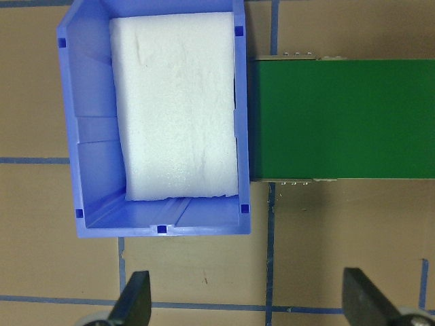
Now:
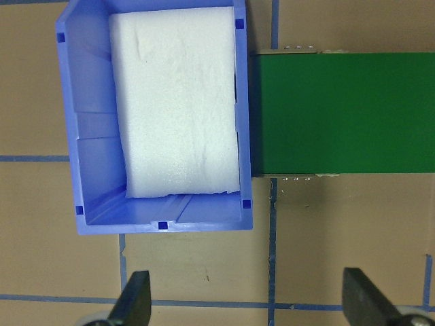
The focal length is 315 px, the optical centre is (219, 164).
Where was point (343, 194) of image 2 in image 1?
[341, 198]
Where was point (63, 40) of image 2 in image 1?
[64, 45]
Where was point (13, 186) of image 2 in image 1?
[13, 188]
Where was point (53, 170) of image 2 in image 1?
[53, 172]
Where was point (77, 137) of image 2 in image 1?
[78, 141]
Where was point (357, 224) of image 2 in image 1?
[354, 228]
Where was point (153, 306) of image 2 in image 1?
[153, 308]
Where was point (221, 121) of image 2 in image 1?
[221, 125]
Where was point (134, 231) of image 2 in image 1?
[133, 234]
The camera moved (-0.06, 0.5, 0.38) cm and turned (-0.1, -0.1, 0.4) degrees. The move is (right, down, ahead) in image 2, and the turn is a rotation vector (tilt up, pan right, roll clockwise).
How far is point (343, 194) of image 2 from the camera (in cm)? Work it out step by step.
Same point in image 1: (341, 198)
Lens distortion: small
With the camera's turn undone = (341, 198) rotated by (0.1, 0.1, -0.4) degrees = (342, 197)
Parallax in y = 197 - 194 = 3 px, too small to triangulate
Depth ≈ 47.5 cm
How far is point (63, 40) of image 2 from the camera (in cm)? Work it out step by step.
Same point in image 1: (64, 45)
Lens distortion: small
With the camera's turn undone = (64, 45) rotated by (0.1, 0.1, -0.4) degrees = (64, 46)
Parallax in y = 46 - 40 = 6 px, too small to triangulate
Depth ≈ 33.4 cm
